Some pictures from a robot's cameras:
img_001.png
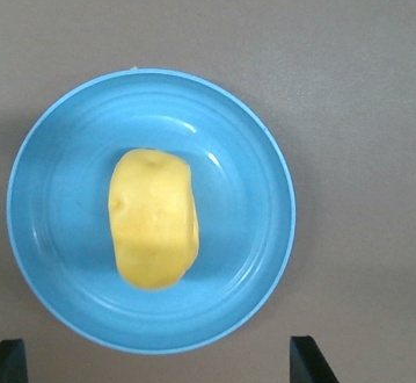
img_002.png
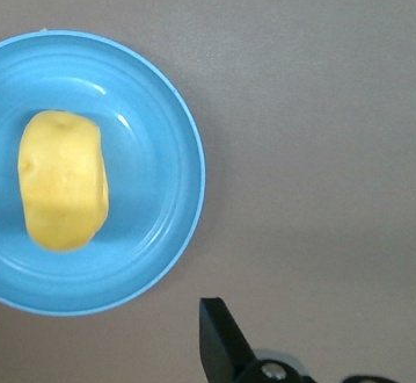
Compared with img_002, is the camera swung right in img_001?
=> No
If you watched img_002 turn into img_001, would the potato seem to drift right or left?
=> Right
